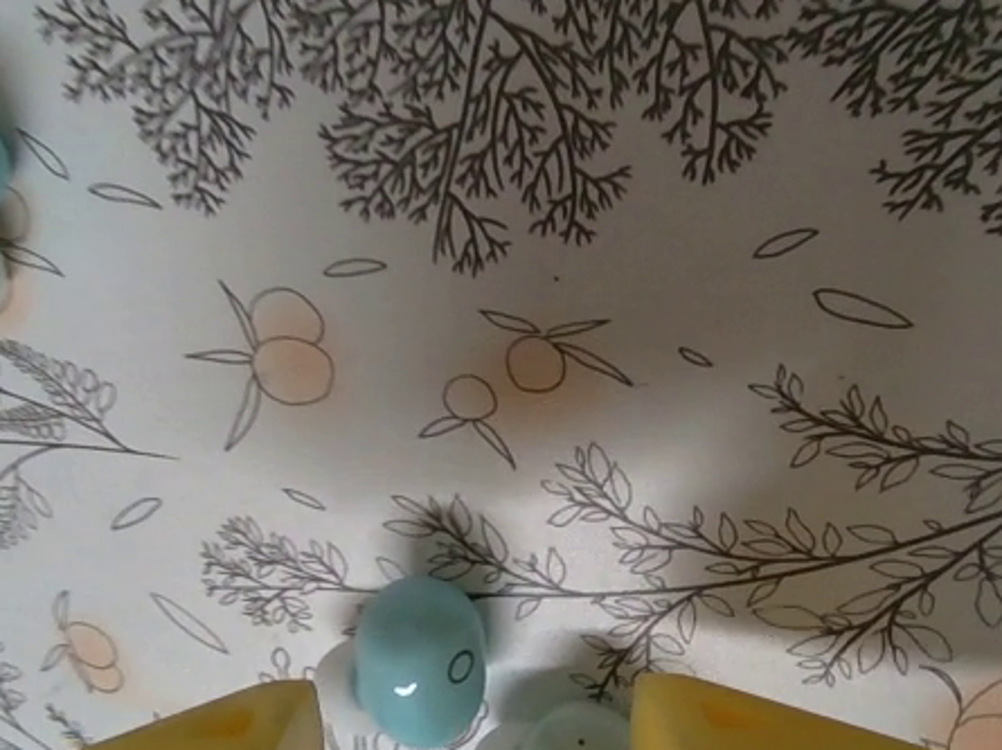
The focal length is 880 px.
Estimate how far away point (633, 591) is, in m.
0.10
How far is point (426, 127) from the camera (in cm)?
9.1
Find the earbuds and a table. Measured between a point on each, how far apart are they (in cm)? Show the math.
Earbuds: at (422, 663), depth: about 10.1 cm
Table: at (685, 361), depth: about 9.1 cm
Difference in the image plane: about 4.4 cm
Depth difference = 10.1 - 9.1 = 1.0 cm
Straight-line distance = sqrt(difference in the image plane^2 + depth difference^2) = sqrt(4.4^2 + 1.0^2) = 4.5 cm
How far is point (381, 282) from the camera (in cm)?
9.9
